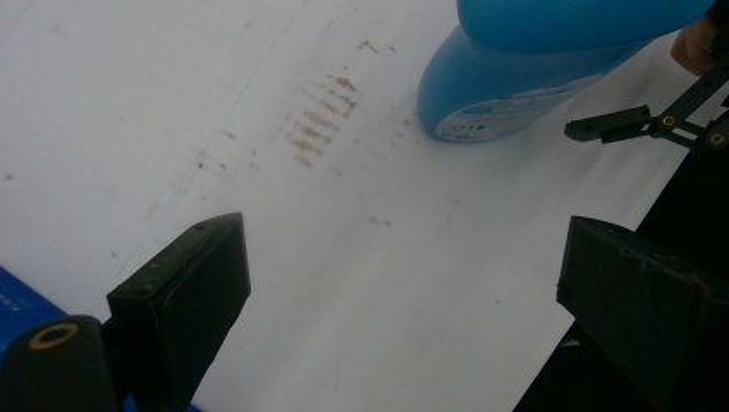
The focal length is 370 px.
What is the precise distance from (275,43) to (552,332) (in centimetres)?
29.9

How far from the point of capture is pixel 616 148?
0.905 feet

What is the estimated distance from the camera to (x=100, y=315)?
0.28m

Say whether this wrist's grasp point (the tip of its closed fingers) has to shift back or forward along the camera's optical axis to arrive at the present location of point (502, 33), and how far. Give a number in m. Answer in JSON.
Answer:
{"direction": "forward", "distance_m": 0.018}

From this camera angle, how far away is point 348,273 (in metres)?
0.28

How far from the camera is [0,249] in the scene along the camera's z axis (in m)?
0.28

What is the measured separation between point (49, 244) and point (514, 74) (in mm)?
340

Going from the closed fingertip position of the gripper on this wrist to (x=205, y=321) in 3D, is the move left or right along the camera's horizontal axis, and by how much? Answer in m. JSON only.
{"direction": "left", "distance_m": 0.042}

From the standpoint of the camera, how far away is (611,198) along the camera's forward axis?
275 mm

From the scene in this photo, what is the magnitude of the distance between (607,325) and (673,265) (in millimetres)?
18

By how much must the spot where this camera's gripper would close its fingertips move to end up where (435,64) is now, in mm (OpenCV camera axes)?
(30, -88, 96)

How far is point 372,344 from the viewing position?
27.6 cm

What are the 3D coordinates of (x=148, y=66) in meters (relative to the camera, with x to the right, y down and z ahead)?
(-0.166, -0.108, 0.284)

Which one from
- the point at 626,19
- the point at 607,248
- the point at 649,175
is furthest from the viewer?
the point at 649,175

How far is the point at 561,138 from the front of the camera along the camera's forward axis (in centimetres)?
27.7

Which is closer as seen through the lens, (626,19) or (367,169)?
(626,19)

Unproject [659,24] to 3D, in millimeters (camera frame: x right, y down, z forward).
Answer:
(95, -59, 120)

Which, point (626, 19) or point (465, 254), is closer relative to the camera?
point (626, 19)

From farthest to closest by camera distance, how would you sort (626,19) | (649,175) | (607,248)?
(649,175) > (626,19) > (607,248)

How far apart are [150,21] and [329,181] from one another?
0.19 metres

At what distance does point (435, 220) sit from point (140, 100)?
0.24m

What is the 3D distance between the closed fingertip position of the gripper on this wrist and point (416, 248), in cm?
16.8

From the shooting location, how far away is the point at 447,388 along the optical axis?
0.901ft

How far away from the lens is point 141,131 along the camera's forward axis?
28.3 cm

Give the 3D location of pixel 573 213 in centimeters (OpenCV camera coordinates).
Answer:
(15.5, 0.5, 27.6)

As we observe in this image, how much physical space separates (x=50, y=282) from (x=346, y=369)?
0.769ft

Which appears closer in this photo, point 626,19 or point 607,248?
point 607,248
